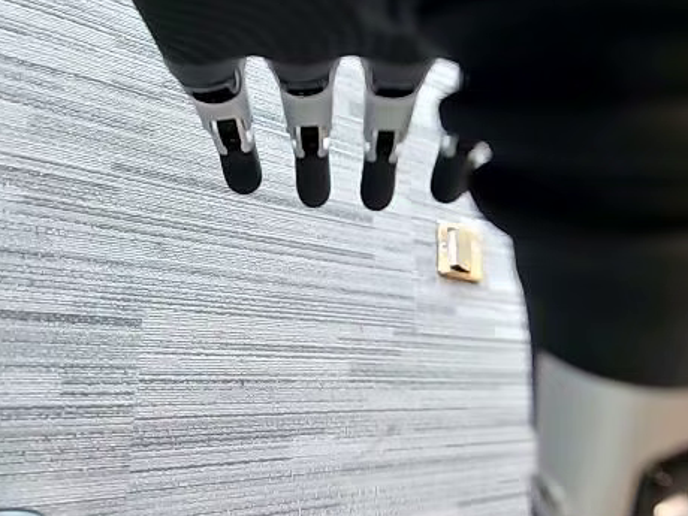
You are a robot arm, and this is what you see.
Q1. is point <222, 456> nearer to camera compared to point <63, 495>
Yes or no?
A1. No

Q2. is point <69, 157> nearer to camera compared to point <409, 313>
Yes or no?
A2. Yes

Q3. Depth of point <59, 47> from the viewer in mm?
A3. About 596 millimetres

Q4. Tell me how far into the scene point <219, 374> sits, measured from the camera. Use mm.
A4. About 602 millimetres

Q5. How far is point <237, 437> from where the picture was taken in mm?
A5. About 598 millimetres

